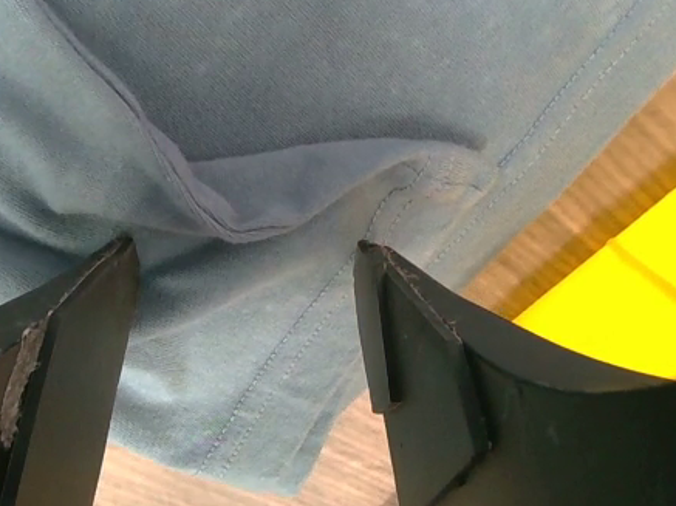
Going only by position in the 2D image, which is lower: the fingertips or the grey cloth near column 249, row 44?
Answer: The fingertips are lower in the 2D image.
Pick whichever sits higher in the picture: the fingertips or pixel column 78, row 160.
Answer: Pixel column 78, row 160 is higher in the picture.
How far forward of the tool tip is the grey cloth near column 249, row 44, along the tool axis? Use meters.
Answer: The grey cloth near column 249, row 44 is 0.025 meters ahead.
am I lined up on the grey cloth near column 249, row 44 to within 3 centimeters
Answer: no
